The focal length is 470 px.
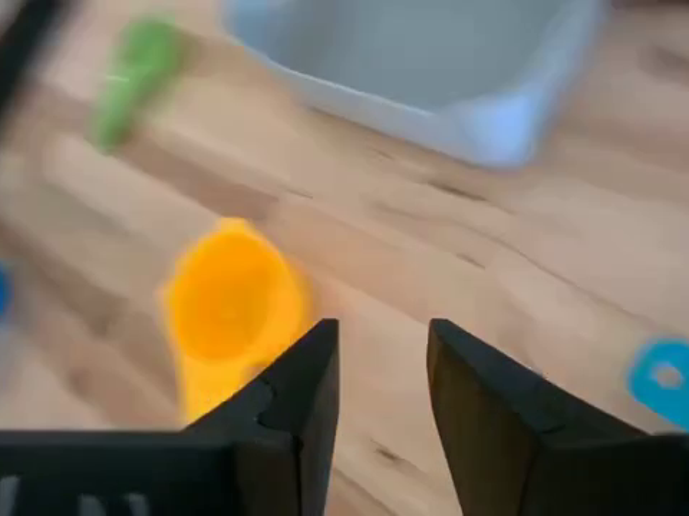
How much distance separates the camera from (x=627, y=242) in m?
0.238

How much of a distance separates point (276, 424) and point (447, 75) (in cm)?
28.1

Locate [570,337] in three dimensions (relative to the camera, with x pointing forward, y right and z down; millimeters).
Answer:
(237, 115, 41)

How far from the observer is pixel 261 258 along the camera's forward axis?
27.8 cm

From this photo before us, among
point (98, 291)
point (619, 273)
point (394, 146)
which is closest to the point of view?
point (619, 273)

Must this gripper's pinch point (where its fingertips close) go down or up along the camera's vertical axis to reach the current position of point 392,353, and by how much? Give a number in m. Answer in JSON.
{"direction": "down", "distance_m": 0.036}

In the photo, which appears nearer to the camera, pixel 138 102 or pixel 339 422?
pixel 339 422

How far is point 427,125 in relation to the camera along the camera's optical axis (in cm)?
24.9

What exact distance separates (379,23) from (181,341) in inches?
9.80

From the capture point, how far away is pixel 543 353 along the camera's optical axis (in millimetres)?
239

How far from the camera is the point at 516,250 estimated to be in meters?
0.258

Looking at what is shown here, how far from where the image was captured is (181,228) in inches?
14.04

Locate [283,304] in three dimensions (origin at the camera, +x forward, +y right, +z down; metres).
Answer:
(0.267, -0.035, 0.027)

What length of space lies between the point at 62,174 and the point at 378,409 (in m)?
0.367

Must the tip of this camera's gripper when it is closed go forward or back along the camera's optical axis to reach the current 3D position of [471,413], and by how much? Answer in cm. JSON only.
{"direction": "back", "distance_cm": 3.1}

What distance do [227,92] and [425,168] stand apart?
0.186m

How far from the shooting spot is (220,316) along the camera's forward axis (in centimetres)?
28.3

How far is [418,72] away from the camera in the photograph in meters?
0.302

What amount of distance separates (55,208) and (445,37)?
364 mm

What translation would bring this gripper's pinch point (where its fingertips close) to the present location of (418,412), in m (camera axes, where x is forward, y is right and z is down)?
(0.147, 0.031, 0.065)

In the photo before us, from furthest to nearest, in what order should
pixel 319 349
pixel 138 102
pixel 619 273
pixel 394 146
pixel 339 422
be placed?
pixel 138 102 > pixel 394 146 > pixel 339 422 > pixel 619 273 > pixel 319 349

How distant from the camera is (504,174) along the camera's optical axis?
10.71 inches

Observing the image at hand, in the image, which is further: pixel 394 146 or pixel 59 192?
pixel 59 192

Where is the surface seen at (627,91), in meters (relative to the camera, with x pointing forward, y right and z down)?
(0.258, 0.157, -0.093)

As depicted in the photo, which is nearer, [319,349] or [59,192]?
[319,349]

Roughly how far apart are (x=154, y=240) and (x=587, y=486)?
36.3 centimetres

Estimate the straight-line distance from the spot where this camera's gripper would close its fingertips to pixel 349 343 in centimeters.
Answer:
17.5
